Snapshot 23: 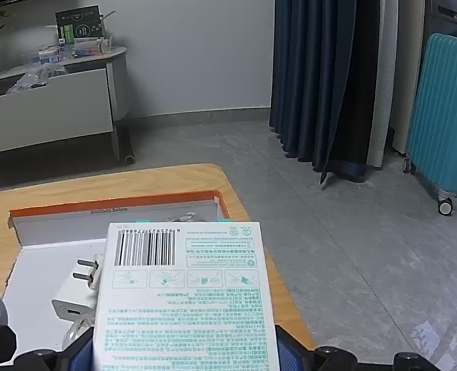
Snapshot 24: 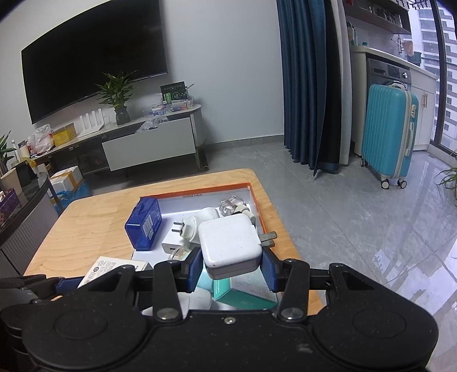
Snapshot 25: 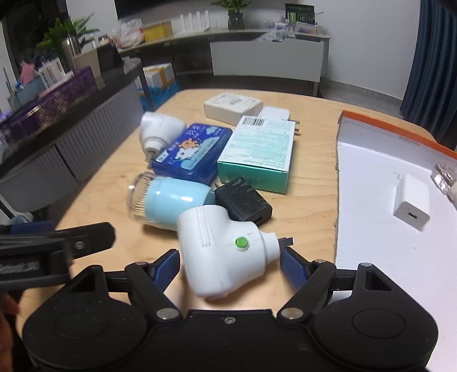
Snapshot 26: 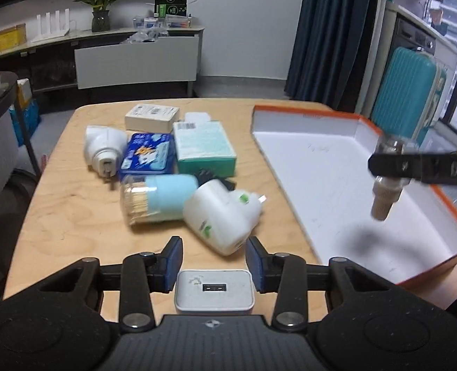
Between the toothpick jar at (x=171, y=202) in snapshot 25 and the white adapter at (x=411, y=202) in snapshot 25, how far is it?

Straight line: 8.7 inches.

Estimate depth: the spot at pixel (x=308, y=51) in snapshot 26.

The spot at pixel (x=308, y=51) in snapshot 26 sits about 54.5 inches away.

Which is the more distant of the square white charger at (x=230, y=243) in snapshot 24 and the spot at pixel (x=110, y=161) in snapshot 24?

The spot at pixel (x=110, y=161) in snapshot 24 is more distant.

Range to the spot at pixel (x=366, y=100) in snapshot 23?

Maybe 46.6 inches.

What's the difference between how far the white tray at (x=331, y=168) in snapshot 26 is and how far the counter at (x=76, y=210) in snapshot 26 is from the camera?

by 4.7 inches

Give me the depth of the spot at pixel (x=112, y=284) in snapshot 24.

I'd say 3.0 inches.

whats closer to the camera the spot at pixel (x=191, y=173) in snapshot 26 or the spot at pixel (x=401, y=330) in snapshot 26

I'd say the spot at pixel (x=401, y=330) in snapshot 26.

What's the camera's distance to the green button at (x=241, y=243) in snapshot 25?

5.0 inches from the camera.

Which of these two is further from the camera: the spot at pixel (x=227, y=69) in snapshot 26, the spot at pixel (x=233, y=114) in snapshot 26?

The spot at pixel (x=227, y=69) in snapshot 26 is the farther one.

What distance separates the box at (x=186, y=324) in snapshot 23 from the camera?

Roughly 4.4 inches.

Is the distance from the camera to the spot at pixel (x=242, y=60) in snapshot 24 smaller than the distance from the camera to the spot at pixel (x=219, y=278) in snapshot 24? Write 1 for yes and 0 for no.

0

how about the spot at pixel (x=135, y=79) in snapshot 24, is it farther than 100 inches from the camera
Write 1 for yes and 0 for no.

0

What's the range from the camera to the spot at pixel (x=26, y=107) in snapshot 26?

37.3 inches.

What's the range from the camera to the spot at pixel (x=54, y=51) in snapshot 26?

The camera is 38.3 inches from the spot at pixel (x=54, y=51) in snapshot 26.

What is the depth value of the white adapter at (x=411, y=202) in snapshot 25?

The white adapter at (x=411, y=202) in snapshot 25 sits about 6.0 inches away.

